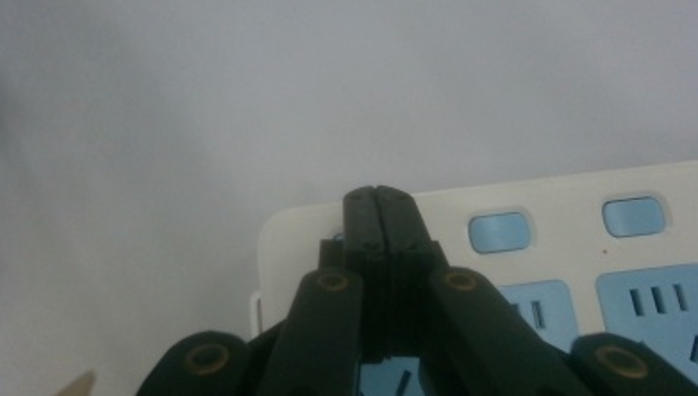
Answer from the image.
(1) What's the depth to point x=224, y=275?
Solution: ~14.8 cm
(2) Find the depth of point x=561, y=100.
Solution: ~16.2 cm
(3) Checking: how far is point x=509, y=88 from my camera right now?
Solution: ~16.2 cm
